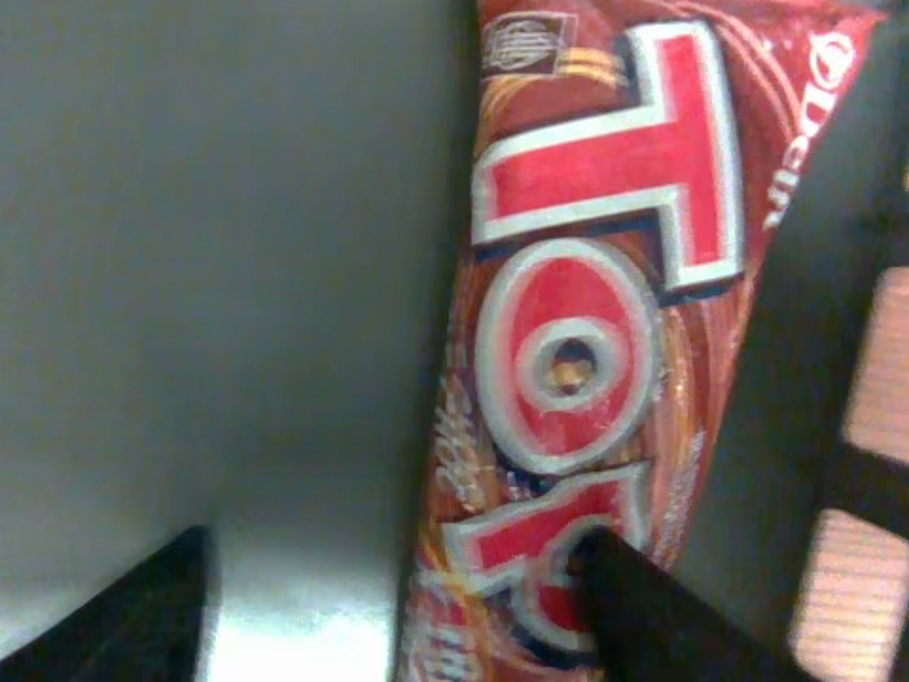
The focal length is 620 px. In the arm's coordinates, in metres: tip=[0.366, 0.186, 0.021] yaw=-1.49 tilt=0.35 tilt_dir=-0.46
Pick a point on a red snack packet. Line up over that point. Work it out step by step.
Red snack packet: at (586, 324)
Going straight down, the gripper lands at: (378, 542)
Offset right in the picture ≈ 0.024 m
Offset up in the picture ≈ 0.038 m
Picture right, in the arm's axes = (cos(yaw), sin(yaw)) = (cos(-1.49), sin(-1.49)) = (0.081, -0.997)
Picture up, in the arm's axes = (-sin(yaw), cos(yaw)) = (0.997, 0.081)
Move = offset right · picture right + offset up · picture up = 0.024 · (0.081, -0.997) + 0.038 · (0.997, 0.081) = (0.040, -0.021) m
Target = tip + move = (0.366, 0.186) + (0.040, -0.021) = (0.406, 0.165) m
Length of the move = √(0.040² + (-0.021)²) = 0.045 m
Lined up to begin with (within 0.02 m)? 0.045 ≥ 0.02, so no
